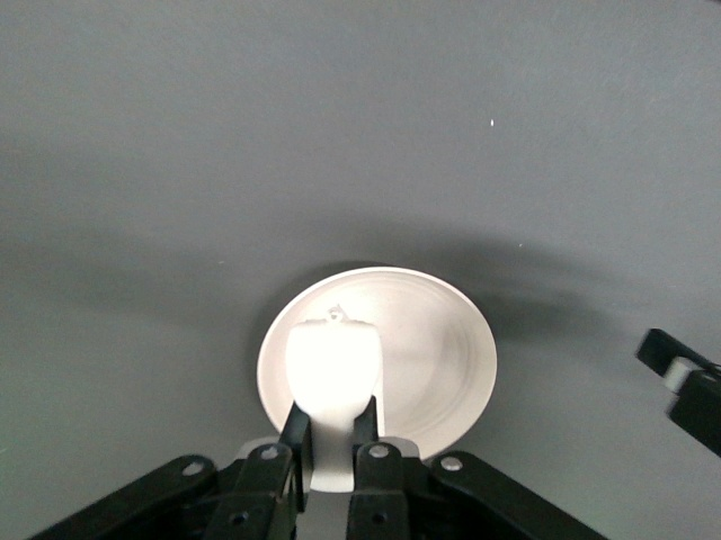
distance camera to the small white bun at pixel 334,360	151 mm
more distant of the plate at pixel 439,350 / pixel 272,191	the plate at pixel 439,350
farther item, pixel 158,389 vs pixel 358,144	pixel 158,389
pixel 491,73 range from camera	312 mm
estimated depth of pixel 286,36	296 mm
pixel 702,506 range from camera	481 mm
